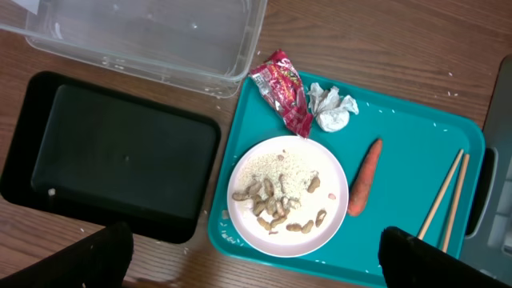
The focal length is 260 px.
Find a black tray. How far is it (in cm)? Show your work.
Position in the image: (109, 147)
Opposite edges: (92, 221), (129, 95)
Size in the image = √((129 - 92)² + (221 - 95)²) = 131 px
Real size ≈ 19.8 cm
Depth = focal length · real size / size in the image = 260 · 19.8 / 131 = 39.3 cm
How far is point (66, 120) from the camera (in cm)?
38.9
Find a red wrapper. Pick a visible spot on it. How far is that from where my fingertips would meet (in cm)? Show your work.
Where the fingertips would meet: pixel (254, 236), depth ≈ 9.5 cm
Red wrapper: pixel (276, 78), depth ≈ 38.5 cm
Forward = object depth - fingertip depth = 38.5 - 9.5 = 29.0 cm
Right of the fingertips ≈ 3.0 cm
Down from the fingertips ≈ -13.1 cm
Distance = √(forward² + right² + down²) = √(29.0² + 3.0² + (-13.1)²) = 32.0 cm
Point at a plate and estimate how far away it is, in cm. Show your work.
Position in the image: (278, 245)
Opposite edges: (227, 196), (348, 196)
Size in the image = 348 - 227 = 121 px
Real size ≈ 18.6 cm
Depth = focal length · real size / size in the image = 260 · 18.6 / 121 = 40.0 cm
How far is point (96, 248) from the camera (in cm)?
7.4
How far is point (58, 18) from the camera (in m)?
0.384
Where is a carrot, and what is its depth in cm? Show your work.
Position in the image: (360, 193)
Opposite edges: (353, 215), (375, 141)
Size in the image = √((375 - 353)² + (215 - 141)²) = 77 px
Real size ≈ 12.3 cm
Depth = focal length · real size / size in the image = 260 · 12.3 / 77 = 41.5 cm
